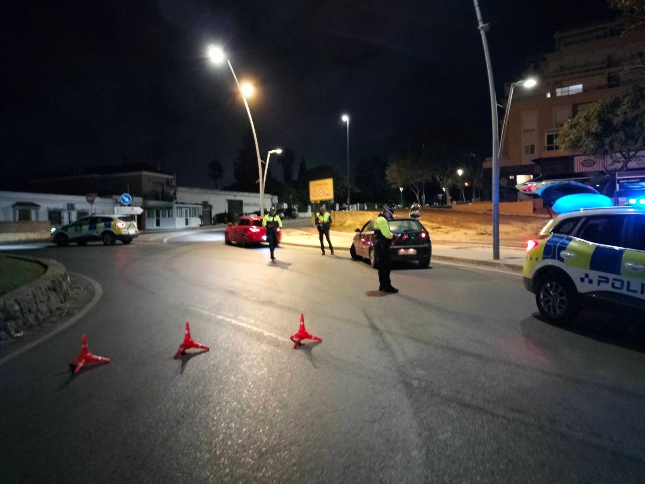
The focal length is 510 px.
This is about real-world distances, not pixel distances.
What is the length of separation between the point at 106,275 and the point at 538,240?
11.0 metres

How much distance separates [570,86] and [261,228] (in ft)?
112

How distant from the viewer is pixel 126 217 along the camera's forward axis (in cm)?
4744

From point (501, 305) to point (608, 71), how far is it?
39.5 metres

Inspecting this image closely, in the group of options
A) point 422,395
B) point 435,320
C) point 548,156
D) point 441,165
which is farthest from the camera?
point 441,165

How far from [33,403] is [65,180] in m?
61.1

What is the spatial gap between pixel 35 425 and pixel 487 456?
3.57m

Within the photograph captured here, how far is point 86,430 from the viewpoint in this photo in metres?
4.07

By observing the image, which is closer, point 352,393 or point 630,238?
point 352,393

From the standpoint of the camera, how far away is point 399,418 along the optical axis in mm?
4137

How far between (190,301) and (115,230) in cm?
1750

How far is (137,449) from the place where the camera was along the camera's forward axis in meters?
3.73

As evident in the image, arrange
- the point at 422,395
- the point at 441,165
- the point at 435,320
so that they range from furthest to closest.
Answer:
the point at 441,165 → the point at 435,320 → the point at 422,395

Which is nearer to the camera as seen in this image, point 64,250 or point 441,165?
point 64,250

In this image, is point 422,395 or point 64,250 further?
point 64,250

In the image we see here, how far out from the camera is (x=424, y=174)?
5444 centimetres

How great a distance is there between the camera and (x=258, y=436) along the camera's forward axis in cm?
388

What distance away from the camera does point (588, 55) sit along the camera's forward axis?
43.7m

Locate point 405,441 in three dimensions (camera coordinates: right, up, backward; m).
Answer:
(0.61, -1.46, -3.73)

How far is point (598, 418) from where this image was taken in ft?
13.5

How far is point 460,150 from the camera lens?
53.0 metres

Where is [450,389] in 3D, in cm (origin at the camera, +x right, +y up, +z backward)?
(120, -138, -480)

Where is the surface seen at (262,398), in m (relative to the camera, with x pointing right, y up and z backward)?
(-0.55, -1.43, -4.69)
